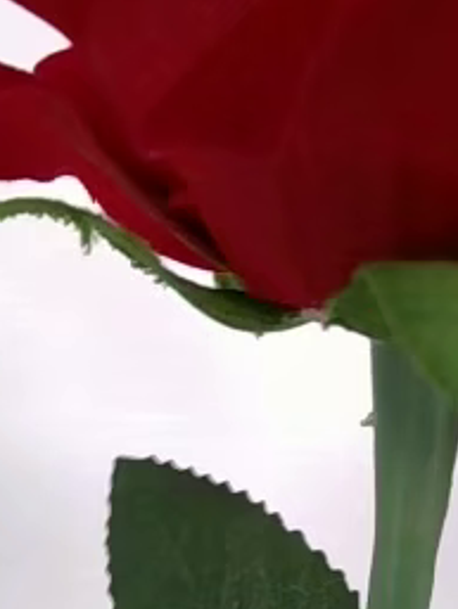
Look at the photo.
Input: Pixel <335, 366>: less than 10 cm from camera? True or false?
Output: false
